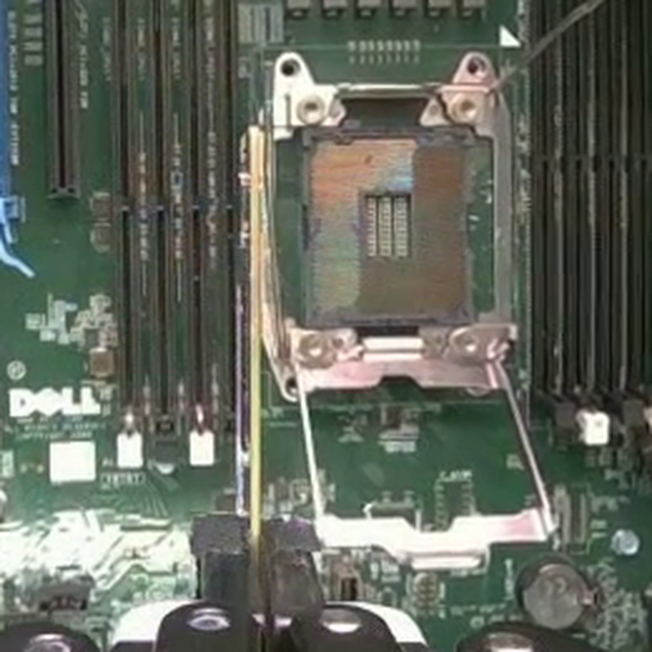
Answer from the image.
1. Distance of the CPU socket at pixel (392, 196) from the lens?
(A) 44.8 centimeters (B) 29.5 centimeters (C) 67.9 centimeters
B
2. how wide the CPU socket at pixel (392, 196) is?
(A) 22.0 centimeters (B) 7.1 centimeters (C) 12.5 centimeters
B
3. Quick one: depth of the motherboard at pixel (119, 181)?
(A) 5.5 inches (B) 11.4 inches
B
